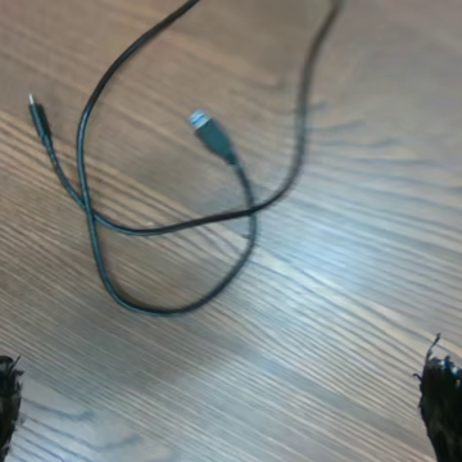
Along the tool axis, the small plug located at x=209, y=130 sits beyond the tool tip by 237 mm.
